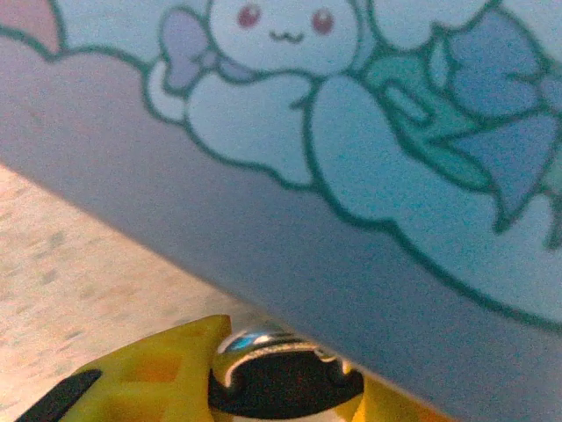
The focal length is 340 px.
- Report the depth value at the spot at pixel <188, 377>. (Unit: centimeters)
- About 6.4 centimeters from the camera.
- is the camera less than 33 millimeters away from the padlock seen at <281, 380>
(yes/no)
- no
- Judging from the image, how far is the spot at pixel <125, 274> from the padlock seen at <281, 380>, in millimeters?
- Straight line: 60 millimeters.
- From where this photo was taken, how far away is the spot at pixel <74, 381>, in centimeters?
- That's 6.2 centimeters.
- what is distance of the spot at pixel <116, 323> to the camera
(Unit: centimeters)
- 10.3 centimeters from the camera.
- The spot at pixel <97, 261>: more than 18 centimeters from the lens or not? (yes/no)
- no
